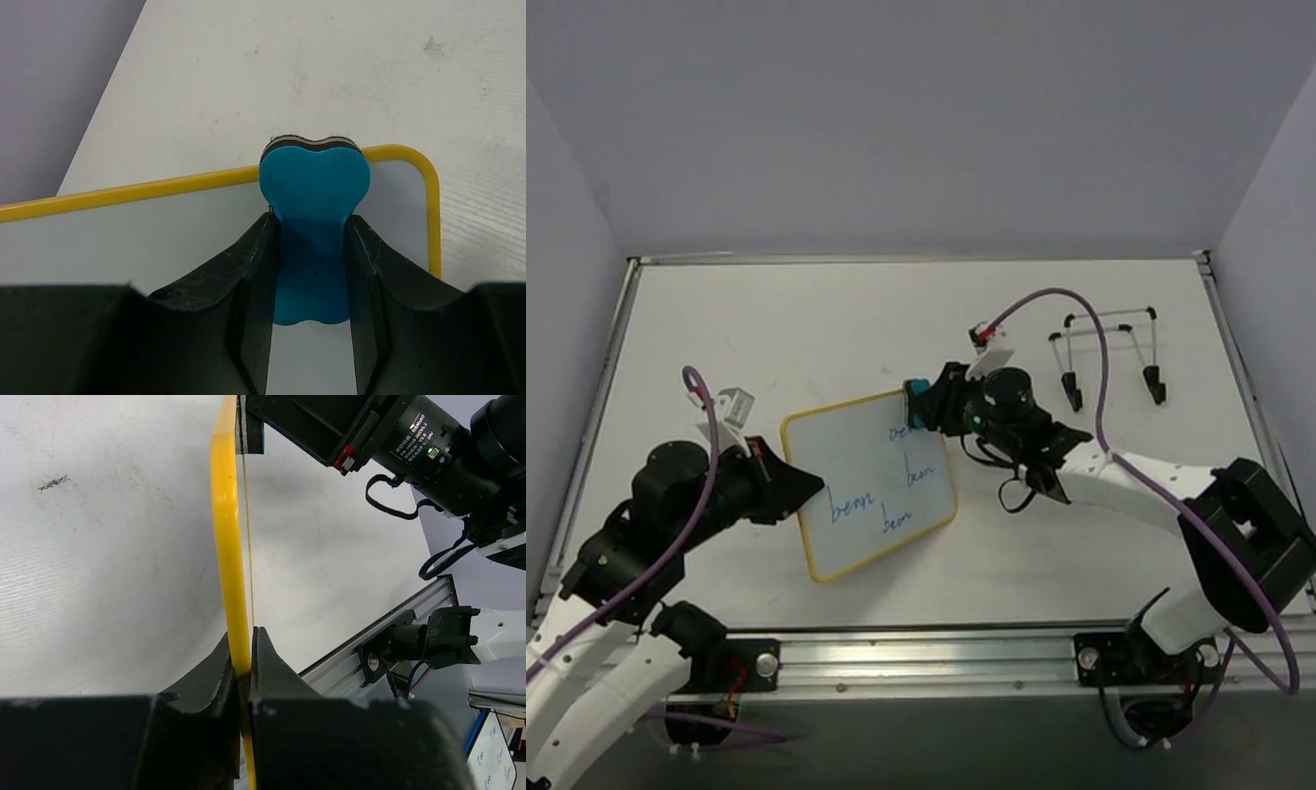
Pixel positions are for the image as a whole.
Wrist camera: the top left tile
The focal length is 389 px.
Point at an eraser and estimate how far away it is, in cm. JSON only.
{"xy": [313, 191], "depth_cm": 13.5}
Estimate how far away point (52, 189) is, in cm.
62.3
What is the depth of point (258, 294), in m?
0.10
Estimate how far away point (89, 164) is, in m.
0.55
